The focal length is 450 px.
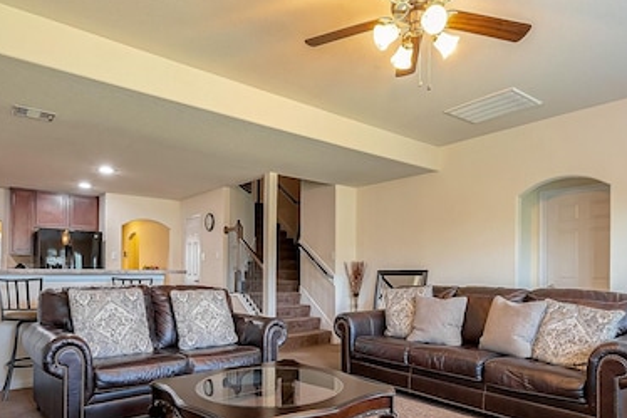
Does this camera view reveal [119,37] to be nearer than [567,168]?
Yes

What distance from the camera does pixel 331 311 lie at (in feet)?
21.7

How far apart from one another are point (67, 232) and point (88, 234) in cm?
31

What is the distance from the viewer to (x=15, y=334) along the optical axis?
384cm

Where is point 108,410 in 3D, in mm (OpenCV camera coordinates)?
(-1329, 1304, 2735)

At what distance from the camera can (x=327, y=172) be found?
19.3ft

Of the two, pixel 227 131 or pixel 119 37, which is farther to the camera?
pixel 227 131

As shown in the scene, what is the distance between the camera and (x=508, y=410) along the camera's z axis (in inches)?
117

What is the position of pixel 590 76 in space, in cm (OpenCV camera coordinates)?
(218, -101, 371)

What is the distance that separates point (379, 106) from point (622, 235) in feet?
8.23

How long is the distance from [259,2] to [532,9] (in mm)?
1605

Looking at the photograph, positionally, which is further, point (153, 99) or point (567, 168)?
point (567, 168)

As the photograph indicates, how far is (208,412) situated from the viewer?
5.73 ft

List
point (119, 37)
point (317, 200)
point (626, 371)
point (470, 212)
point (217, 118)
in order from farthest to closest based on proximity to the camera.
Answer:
point (317, 200) → point (470, 212) → point (217, 118) → point (119, 37) → point (626, 371)

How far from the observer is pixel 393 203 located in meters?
6.25

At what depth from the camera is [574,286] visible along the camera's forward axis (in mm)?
4714

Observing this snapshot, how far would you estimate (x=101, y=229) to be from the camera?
7.95 metres

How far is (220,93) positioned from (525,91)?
2.55 meters

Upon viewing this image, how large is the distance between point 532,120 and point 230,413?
13.9 ft

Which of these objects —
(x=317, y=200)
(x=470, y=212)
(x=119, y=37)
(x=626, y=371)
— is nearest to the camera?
(x=626, y=371)

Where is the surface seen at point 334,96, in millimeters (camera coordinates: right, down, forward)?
(183, -962, 4124)

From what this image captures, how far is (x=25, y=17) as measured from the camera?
2860 millimetres

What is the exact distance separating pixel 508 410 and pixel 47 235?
7418 millimetres
